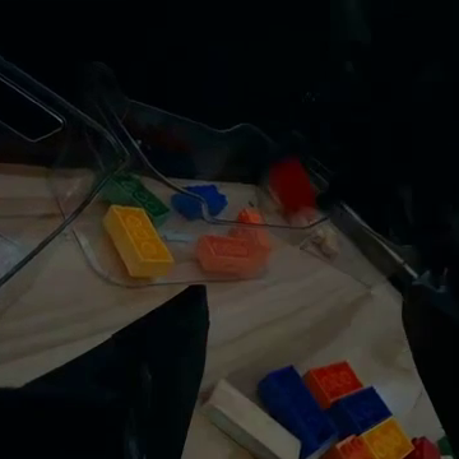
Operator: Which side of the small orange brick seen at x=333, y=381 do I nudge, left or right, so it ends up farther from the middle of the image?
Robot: Left.
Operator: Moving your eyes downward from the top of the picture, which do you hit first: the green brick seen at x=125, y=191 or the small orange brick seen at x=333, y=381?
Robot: The green brick.
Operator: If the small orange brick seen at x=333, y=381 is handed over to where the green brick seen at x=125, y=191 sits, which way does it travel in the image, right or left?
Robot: Left.
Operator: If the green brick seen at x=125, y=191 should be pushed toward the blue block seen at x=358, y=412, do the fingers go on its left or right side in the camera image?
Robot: Left.
